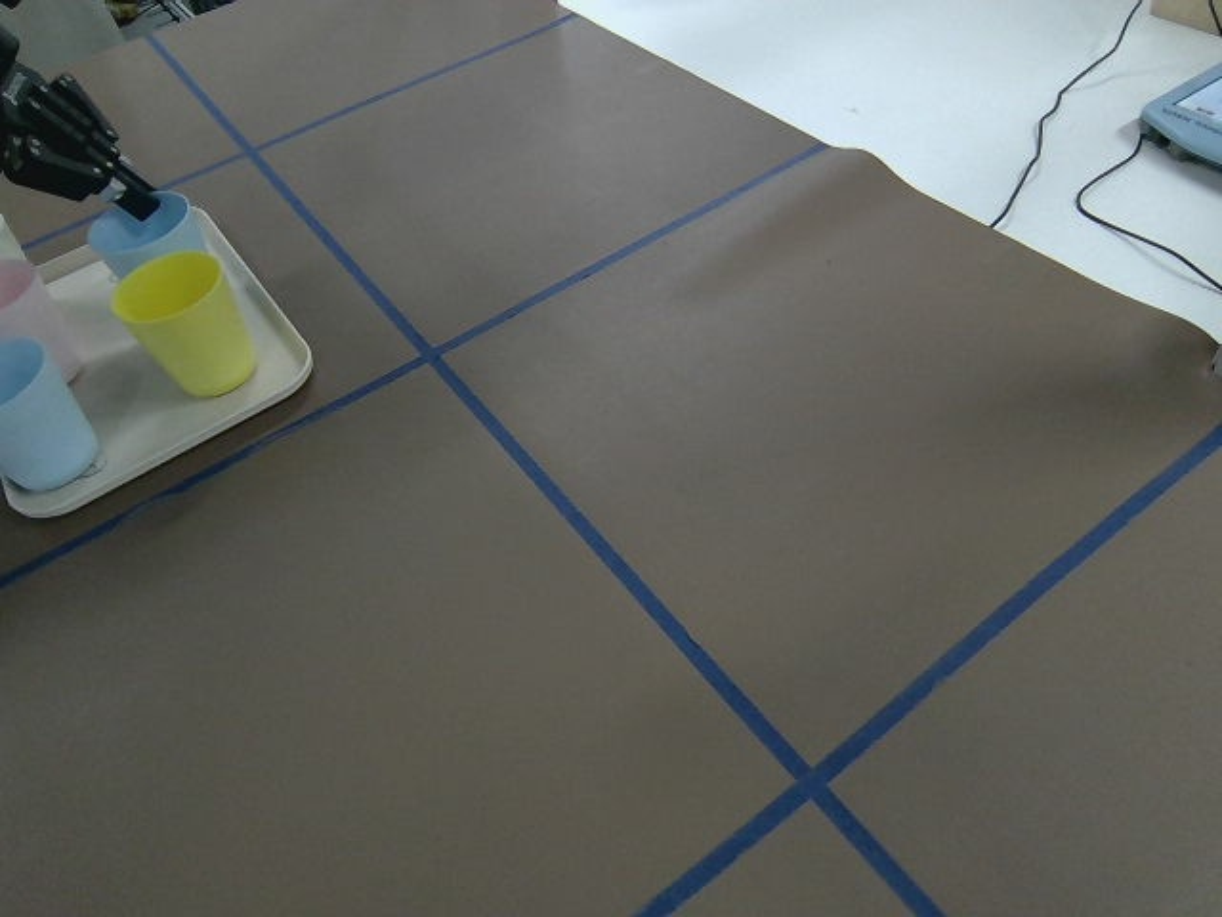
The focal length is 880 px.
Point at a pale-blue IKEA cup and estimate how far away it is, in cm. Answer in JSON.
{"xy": [125, 239], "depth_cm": 68.4}
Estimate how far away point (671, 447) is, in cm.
56.7
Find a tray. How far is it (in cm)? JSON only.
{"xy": [142, 415], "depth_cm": 64.4}
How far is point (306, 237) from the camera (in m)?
0.775
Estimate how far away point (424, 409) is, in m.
0.616
